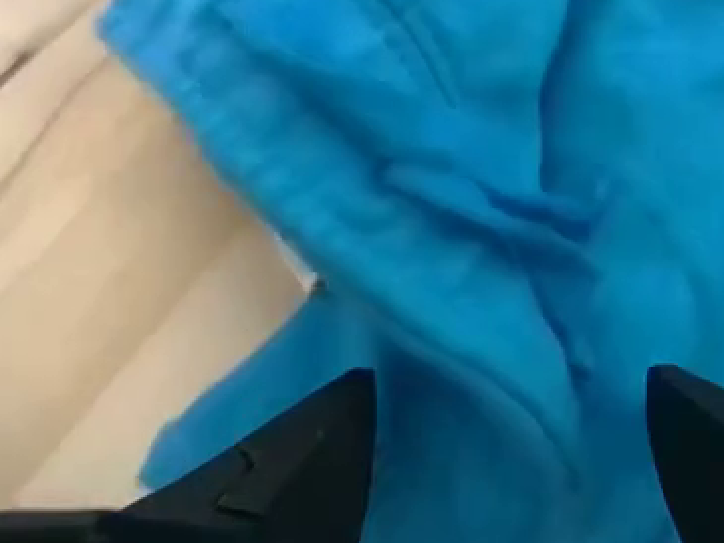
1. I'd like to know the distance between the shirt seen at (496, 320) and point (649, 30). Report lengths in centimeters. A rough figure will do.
7 cm
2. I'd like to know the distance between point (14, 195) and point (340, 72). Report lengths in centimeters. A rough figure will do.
10 cm
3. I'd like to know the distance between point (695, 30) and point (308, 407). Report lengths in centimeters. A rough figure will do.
10 cm
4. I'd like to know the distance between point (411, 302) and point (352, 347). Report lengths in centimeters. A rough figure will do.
3 cm
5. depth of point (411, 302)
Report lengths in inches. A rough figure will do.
4 in
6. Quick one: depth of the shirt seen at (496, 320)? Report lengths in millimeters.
103 mm
